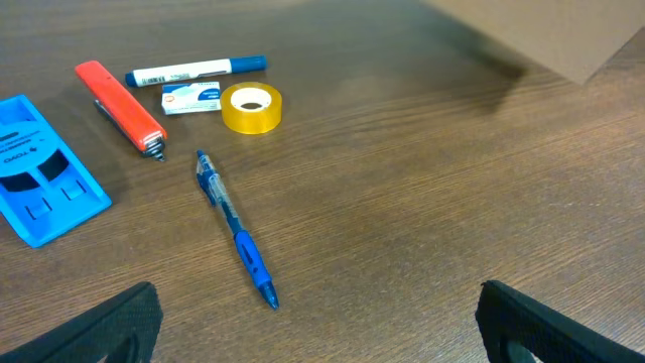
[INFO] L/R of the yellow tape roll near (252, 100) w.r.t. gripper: left
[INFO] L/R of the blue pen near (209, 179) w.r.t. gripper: left
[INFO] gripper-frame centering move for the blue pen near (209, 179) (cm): 9 left, 4 down
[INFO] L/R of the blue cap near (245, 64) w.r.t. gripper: left
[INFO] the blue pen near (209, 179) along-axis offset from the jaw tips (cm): 16
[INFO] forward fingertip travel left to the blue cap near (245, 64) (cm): 30
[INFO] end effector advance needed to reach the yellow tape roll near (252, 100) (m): 0.25
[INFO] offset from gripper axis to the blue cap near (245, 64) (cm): 8 left, 3 up
